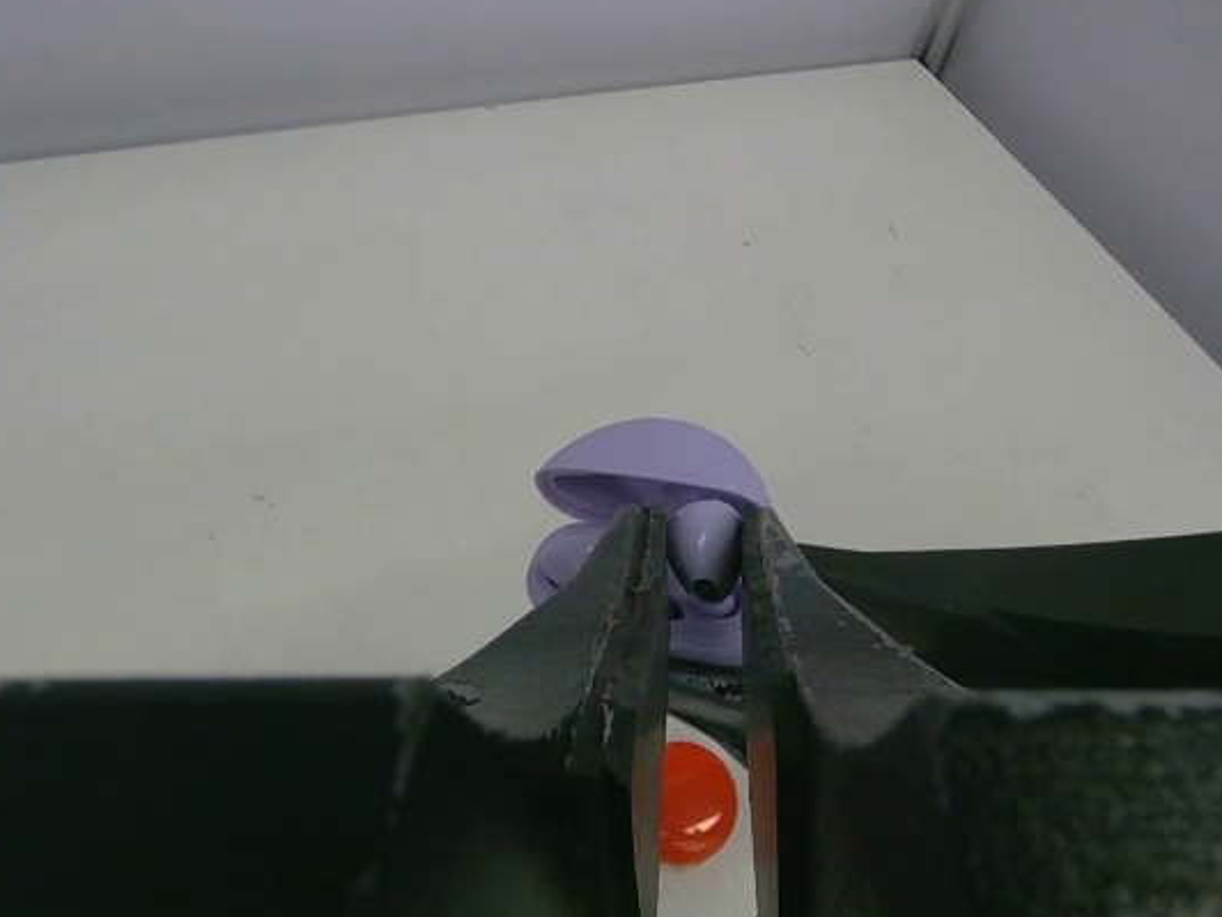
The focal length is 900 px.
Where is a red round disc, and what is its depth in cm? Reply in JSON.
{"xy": [697, 791], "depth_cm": 37.3}
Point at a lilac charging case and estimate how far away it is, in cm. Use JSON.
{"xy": [655, 463], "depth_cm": 16.3}
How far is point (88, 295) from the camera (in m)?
0.496
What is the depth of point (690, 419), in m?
0.520
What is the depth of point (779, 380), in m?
0.552
